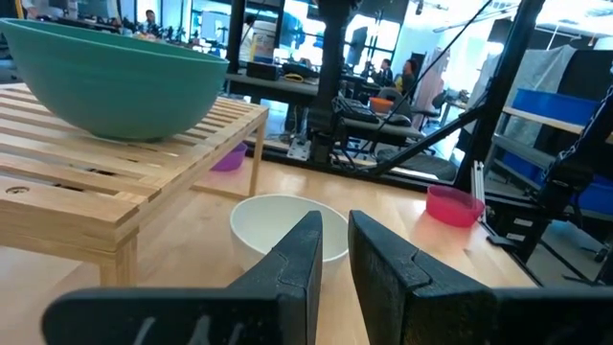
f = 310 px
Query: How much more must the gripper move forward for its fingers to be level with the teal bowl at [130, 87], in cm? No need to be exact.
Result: 11 cm along the approach axis.
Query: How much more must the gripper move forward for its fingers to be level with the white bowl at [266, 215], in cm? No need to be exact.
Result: 27 cm along the approach axis.
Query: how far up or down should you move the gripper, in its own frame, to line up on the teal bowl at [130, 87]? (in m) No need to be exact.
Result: The up/down move of the end effector in its own frame that lines it up with the teal bowl at [130, 87] is 0.04 m up.
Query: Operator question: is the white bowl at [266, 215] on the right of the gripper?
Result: No.
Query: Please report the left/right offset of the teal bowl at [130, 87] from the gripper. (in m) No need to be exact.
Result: Maybe 0.13 m left.
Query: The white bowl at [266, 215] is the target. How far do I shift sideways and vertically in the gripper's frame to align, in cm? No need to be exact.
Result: The gripper should go 7 cm left and 14 cm down.
